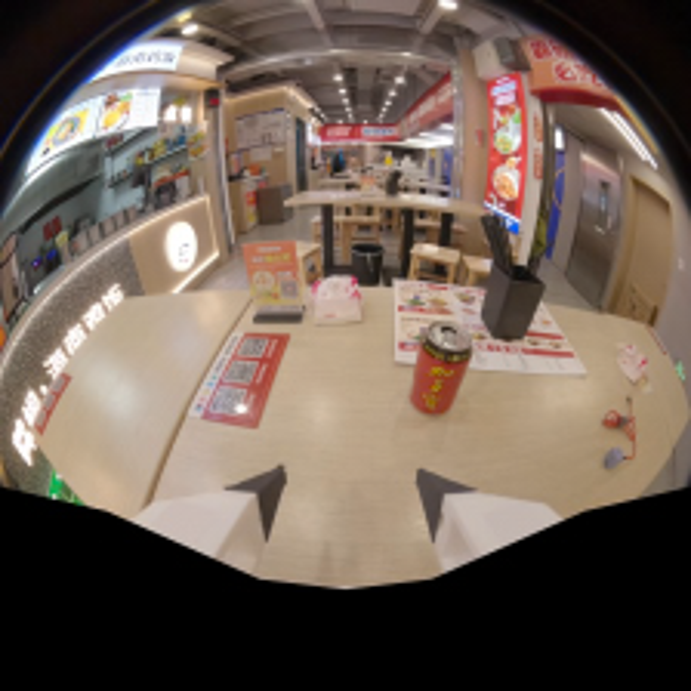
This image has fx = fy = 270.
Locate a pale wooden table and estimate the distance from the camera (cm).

(331,417), 34 centimetres

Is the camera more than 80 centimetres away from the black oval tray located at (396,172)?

can't see any black oval tray

